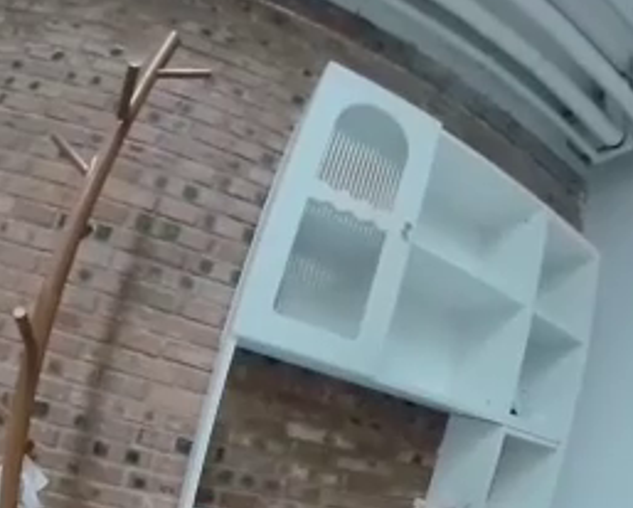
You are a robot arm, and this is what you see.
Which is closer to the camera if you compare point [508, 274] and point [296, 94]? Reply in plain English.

Between point [508, 274] and point [296, 94], the one that comes first in depth is point [508, 274].

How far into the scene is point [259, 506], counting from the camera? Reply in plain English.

The camera is separated from point [259, 506] by 83.2 cm.

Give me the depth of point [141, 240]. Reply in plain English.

Point [141, 240] is at a depth of 94.4 cm.

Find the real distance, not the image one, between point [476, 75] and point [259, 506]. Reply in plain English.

Straight-line distance, point [476, 75] to point [259, 506]: 173.7 cm.

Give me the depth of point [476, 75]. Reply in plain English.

Looking through the camera, point [476, 75] is about 148.3 cm away.

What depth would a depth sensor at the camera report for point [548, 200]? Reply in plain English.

The camera sees point [548, 200] at a depth of 150.1 cm.

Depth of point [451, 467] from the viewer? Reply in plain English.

In this image, the depth of point [451, 467] is roughly 87.6 cm.

